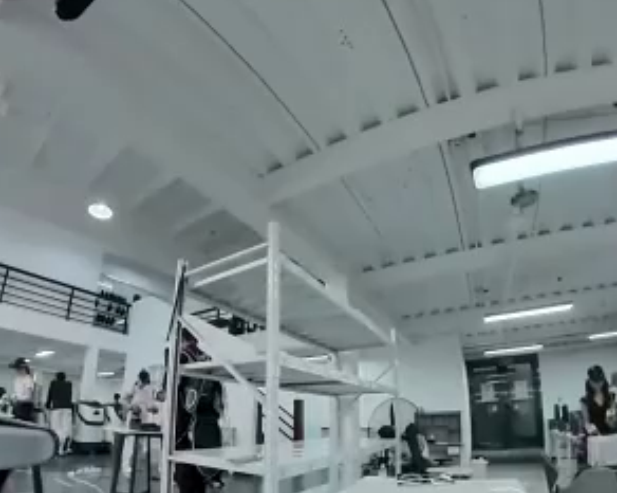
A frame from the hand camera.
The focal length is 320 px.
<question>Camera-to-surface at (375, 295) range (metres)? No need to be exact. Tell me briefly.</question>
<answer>Looks like 4.5 metres.</answer>
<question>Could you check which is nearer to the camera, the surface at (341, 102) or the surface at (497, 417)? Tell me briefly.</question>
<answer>The surface at (341, 102) is nearer the lens.</answer>
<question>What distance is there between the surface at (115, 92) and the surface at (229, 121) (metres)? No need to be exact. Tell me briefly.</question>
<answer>The distance is about 0.7 metres.</answer>
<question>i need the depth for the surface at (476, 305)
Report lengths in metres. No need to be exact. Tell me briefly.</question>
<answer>Depth: 5.0 metres.</answer>
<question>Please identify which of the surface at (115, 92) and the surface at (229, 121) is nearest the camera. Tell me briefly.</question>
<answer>The surface at (115, 92), I think.</answer>
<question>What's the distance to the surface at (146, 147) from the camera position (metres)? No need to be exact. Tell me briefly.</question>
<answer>1.9 metres from the camera.</answer>
